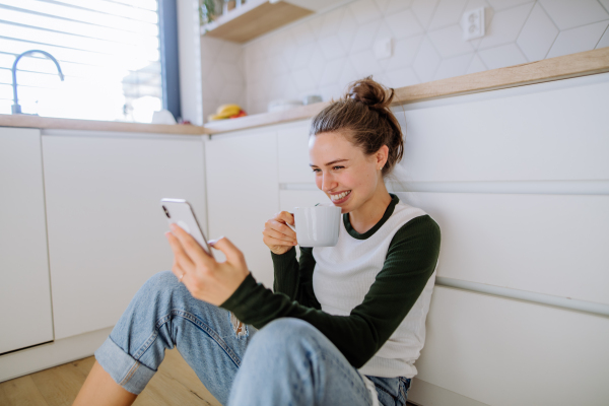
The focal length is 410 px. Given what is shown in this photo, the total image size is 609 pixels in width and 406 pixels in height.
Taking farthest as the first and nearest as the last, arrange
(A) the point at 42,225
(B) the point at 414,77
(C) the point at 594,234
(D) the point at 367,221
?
(B) the point at 414,77, (A) the point at 42,225, (D) the point at 367,221, (C) the point at 594,234

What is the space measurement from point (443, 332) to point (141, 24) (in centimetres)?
204

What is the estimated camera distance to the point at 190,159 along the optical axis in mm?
1710

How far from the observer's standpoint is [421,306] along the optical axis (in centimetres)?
90

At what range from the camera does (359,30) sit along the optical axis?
1.71m

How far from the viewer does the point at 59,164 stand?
135 cm

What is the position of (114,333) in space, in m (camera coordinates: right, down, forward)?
(-0.38, 0.26, 0.81)

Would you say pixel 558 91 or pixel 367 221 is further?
pixel 367 221

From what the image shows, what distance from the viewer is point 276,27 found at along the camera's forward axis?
6.77 ft

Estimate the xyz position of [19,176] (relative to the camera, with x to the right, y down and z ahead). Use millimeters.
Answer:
(-882, -83, 1258)

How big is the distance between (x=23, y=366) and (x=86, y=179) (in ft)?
2.08

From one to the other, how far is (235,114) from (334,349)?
149 centimetres

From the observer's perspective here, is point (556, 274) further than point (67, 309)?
No

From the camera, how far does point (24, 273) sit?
1.27 m

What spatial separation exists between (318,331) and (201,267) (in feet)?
0.62

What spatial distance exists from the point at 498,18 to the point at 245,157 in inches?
39.1

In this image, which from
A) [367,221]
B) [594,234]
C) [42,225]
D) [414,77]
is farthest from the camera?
[414,77]

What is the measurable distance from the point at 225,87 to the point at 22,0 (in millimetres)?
944

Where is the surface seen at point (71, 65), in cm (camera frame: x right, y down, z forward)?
(-108, -64, 189)

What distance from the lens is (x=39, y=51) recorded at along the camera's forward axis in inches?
63.4

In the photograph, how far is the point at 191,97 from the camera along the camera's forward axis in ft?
7.14

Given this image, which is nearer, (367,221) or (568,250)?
(568,250)

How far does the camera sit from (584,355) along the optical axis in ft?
2.57
